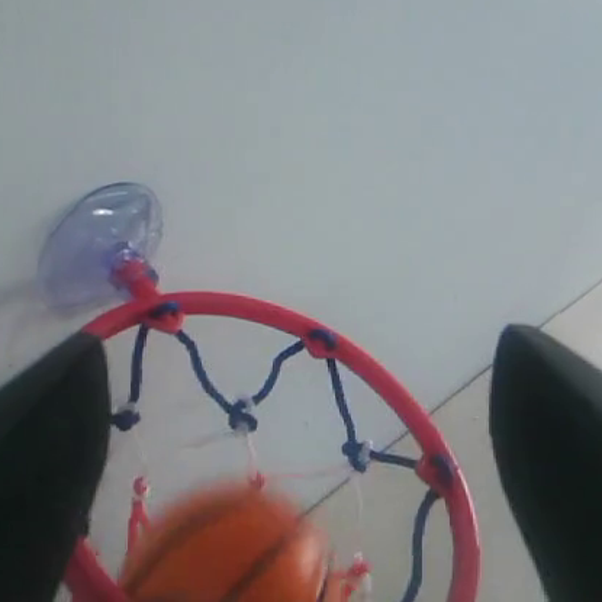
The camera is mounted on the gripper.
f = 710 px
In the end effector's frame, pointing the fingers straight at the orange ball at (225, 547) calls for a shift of 18mm to the left and 46mm down.
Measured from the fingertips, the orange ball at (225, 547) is 52mm away.
